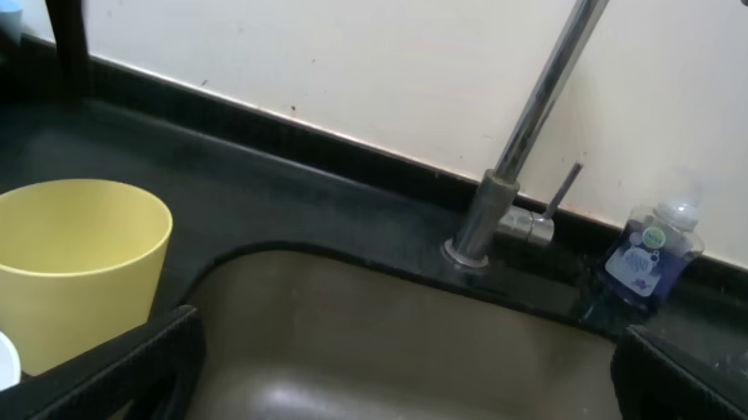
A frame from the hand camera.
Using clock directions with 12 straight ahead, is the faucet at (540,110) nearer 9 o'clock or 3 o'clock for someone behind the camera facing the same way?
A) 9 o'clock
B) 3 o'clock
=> B
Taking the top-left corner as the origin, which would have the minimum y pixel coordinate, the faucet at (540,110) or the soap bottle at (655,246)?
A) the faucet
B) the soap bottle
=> A
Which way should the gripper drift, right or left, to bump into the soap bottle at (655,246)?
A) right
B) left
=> A
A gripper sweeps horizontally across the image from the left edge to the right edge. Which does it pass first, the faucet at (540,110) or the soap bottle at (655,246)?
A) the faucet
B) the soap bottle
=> A
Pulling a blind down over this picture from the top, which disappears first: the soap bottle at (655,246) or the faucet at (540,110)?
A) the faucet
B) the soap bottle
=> A
